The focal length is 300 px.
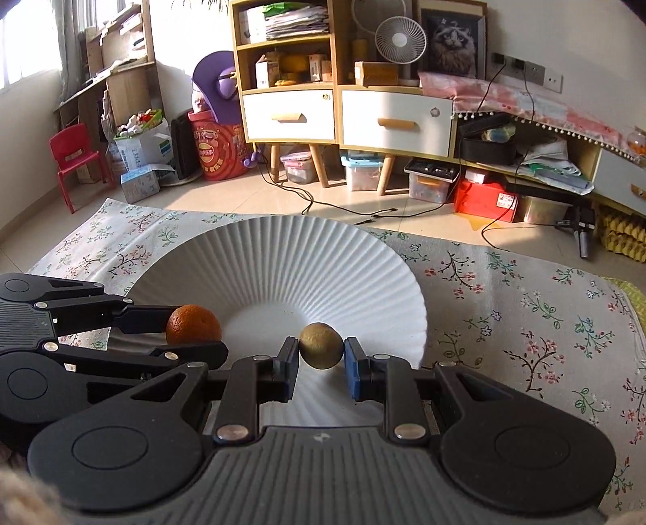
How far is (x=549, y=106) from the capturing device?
0.626 m

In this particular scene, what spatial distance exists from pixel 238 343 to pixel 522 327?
8.31 inches

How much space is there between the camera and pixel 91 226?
0.379 meters

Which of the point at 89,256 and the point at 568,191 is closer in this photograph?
the point at 89,256

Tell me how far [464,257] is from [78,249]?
0.489 metres

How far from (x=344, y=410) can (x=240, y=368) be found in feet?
0.229

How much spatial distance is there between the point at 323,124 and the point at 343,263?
87.6 centimetres

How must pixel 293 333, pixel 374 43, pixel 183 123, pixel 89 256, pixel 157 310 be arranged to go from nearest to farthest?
pixel 157 310 < pixel 293 333 < pixel 89 256 < pixel 374 43 < pixel 183 123

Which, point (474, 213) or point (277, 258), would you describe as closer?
point (277, 258)

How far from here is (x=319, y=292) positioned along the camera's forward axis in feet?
0.722

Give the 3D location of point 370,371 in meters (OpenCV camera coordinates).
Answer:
(0.018, 0.035, 0.102)

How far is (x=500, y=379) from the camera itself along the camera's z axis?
0.161 metres

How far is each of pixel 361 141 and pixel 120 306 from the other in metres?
0.944

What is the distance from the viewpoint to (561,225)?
2.669 ft

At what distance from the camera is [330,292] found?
216 millimetres

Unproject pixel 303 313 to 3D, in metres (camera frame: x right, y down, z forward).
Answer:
(-0.012, 0.028, 0.216)

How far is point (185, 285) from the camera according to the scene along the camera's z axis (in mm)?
219

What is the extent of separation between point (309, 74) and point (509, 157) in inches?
30.37

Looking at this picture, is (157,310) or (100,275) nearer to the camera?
(157,310)

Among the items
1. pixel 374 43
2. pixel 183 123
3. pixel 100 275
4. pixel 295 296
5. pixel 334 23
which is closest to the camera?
pixel 295 296

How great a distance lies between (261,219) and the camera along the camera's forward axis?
256 mm

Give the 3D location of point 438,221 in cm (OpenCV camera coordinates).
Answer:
(39.0, -17.5, 92.9)

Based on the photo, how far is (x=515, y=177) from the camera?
2.577ft
